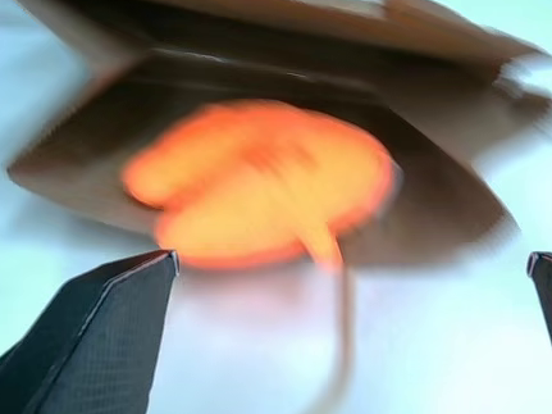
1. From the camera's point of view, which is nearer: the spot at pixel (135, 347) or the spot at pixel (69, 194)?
The spot at pixel (135, 347).
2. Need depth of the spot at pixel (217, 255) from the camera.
18.2 centimetres.
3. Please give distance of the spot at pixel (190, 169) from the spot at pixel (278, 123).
4.3 centimetres.
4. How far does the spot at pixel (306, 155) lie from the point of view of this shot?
20.6 centimetres.
